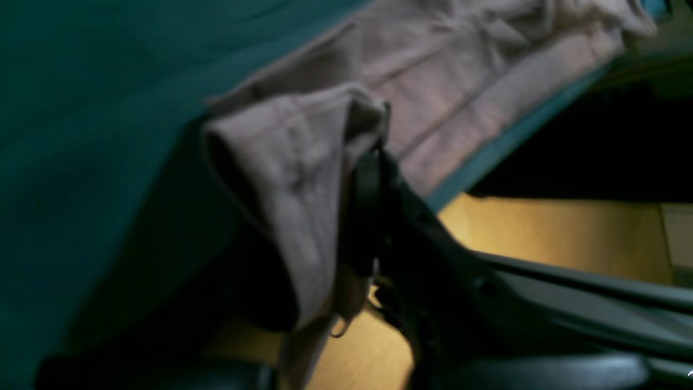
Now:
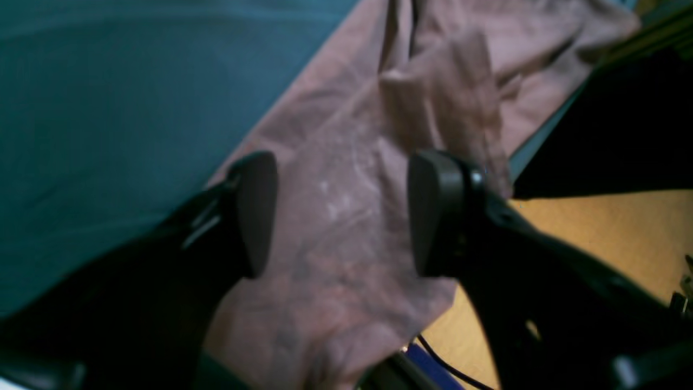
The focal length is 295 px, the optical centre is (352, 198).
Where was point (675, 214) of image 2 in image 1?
[580, 243]
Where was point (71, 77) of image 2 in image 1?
out of view
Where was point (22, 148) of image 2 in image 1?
out of view
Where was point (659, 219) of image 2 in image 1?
[569, 243]
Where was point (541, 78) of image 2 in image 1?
[602, 29]
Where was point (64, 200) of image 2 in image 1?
out of view
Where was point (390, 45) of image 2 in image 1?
out of view
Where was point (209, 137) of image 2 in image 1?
out of view
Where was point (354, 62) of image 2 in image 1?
out of view
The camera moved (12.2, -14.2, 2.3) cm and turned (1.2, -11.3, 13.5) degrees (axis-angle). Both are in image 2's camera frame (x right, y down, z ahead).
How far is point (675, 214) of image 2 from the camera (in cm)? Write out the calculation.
Same point in image 1: (580, 243)
Lens distortion: too large to triangulate
Depth ≈ 140.2 cm
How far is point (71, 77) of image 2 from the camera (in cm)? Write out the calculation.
Same point in image 1: out of view, so can't triangulate
Depth ≈ 16.8 cm
